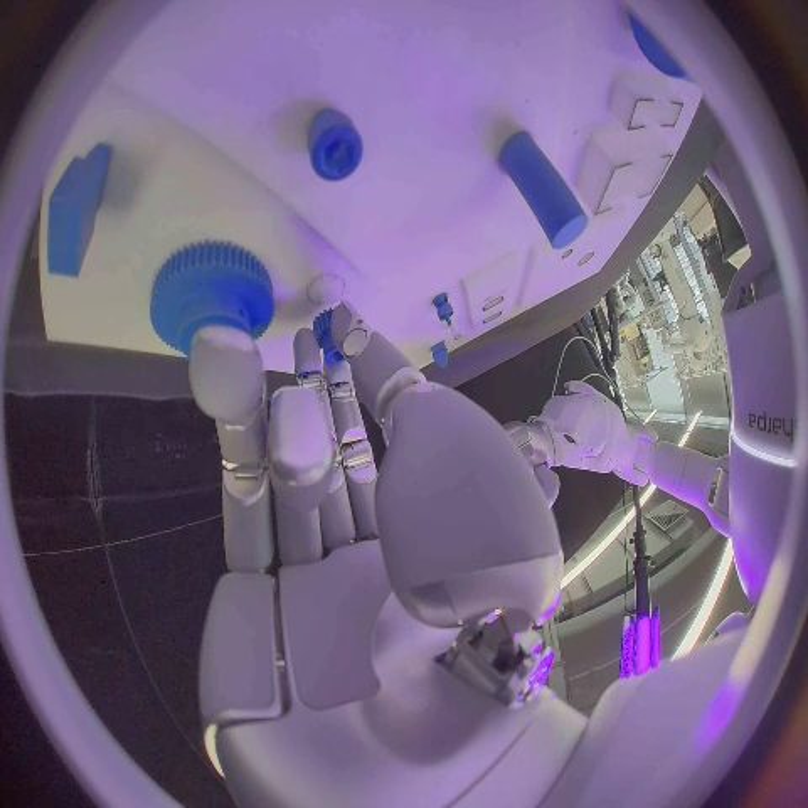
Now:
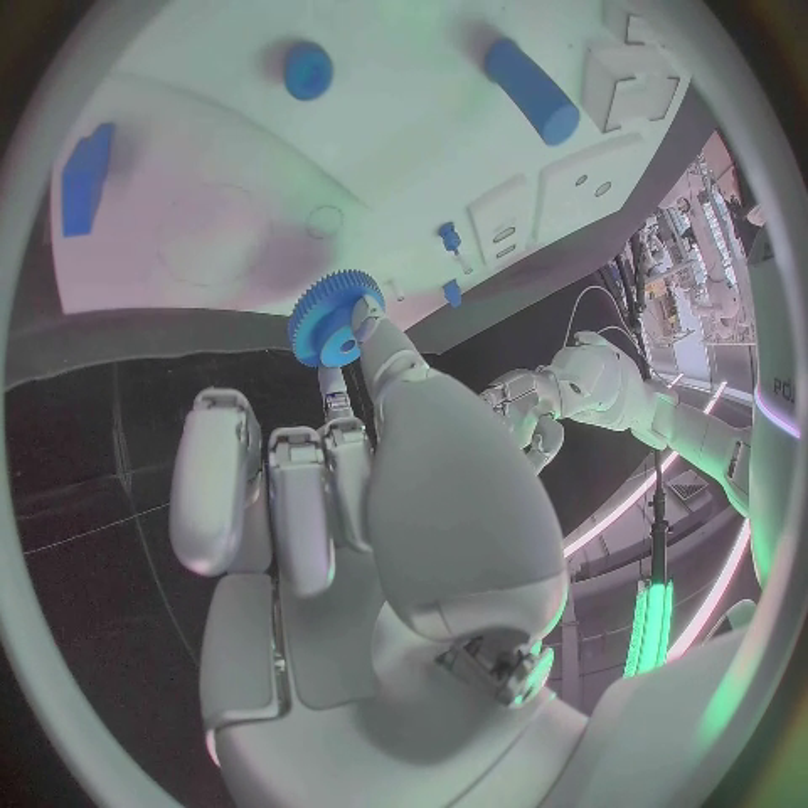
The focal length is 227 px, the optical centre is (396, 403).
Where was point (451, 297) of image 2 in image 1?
[438, 356]
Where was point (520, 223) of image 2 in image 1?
[509, 292]
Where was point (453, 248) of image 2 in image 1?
[446, 317]
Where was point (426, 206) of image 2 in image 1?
[423, 278]
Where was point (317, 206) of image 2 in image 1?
[319, 273]
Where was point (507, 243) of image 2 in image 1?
[495, 310]
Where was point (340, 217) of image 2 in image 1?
[341, 285]
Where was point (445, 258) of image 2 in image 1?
[437, 325]
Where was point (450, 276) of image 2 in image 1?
[438, 339]
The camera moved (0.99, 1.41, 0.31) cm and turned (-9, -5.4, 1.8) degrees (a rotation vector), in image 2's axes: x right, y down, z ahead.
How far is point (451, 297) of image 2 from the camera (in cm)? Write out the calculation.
In image 1: (438, 356)
Lens distortion: too large to triangulate
Depth by eye ≈ 27.3 cm
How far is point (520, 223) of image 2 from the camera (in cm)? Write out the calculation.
In image 1: (509, 292)
Lens distortion: too large to triangulate
Depth by eye ≈ 17.5 cm
